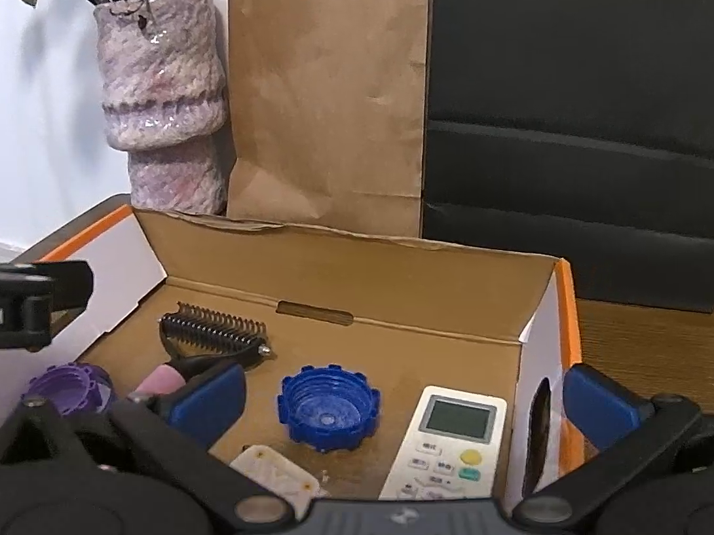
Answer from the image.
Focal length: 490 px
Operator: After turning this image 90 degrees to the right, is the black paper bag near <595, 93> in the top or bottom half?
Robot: bottom
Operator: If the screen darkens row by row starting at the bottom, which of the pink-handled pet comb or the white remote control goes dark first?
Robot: the white remote control
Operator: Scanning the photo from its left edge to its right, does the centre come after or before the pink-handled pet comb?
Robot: after
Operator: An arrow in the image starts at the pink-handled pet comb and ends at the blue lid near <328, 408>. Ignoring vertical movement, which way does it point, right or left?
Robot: right
